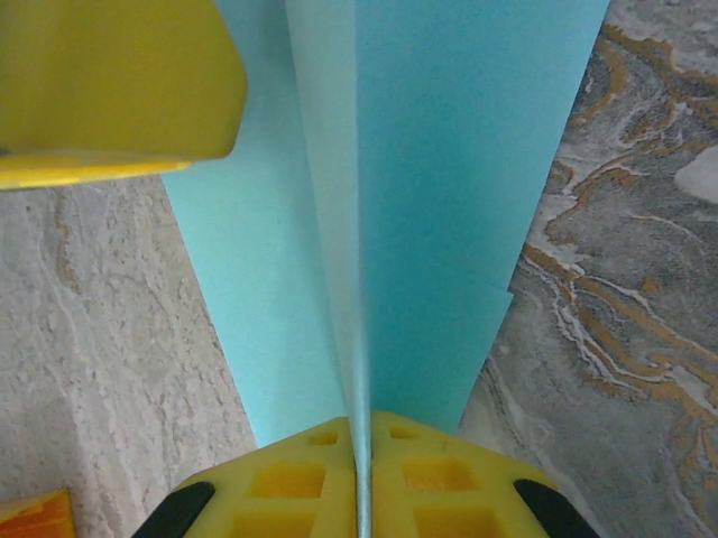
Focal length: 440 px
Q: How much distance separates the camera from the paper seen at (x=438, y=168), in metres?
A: About 0.092 metres.
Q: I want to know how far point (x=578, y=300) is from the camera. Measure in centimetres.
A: About 8.3 centimetres.
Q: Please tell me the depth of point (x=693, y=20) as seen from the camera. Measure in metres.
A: About 0.079 metres.
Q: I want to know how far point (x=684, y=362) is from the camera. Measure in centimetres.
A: About 7.7 centimetres.
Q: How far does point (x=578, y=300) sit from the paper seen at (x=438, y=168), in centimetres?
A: About 3.8 centimetres.
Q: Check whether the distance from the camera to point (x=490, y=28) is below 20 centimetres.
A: Yes.
